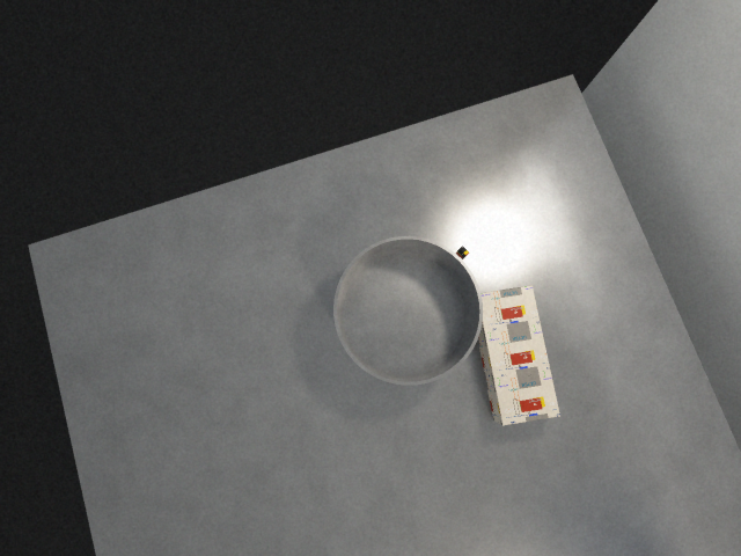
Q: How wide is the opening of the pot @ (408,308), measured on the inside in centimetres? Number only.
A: 21
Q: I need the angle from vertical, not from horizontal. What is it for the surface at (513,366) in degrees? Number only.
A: 90
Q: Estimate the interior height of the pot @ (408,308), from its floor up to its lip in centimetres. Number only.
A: 9
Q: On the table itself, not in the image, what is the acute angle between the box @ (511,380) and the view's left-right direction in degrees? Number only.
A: 81
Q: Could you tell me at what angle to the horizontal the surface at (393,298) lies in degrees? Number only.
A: 0
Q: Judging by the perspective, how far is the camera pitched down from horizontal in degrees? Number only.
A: 81
